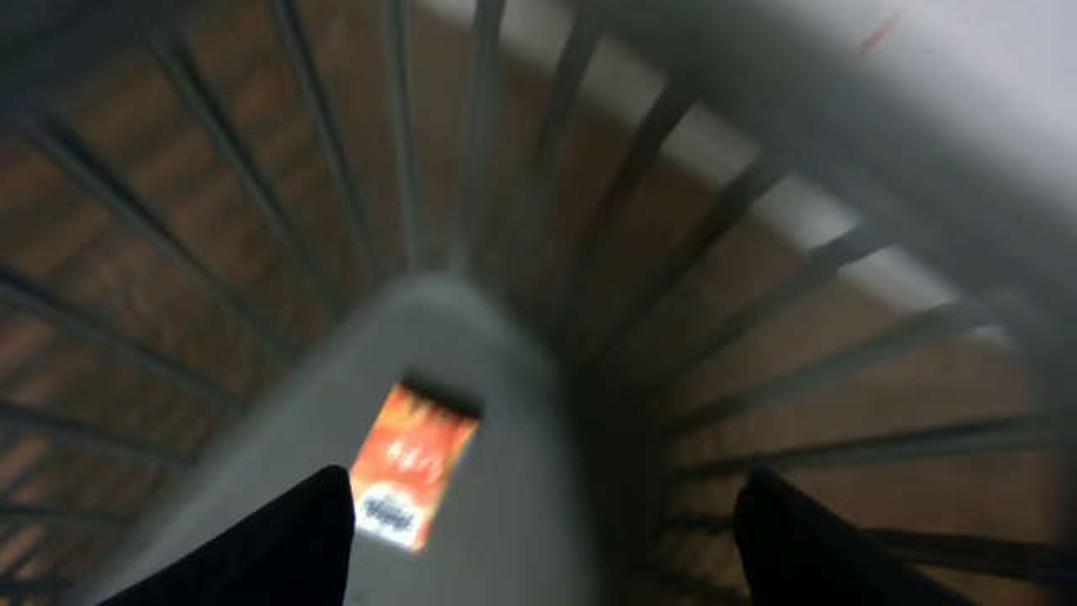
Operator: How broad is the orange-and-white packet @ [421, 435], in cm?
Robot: For the orange-and-white packet @ [421, 435], the width is 6 centimetres.
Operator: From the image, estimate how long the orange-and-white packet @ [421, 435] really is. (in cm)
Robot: Tip to tip, the orange-and-white packet @ [421, 435] measures about 9 centimetres.
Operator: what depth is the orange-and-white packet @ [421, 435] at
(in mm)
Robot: The range from the camera to the orange-and-white packet @ [421, 435] is 340 millimetres.
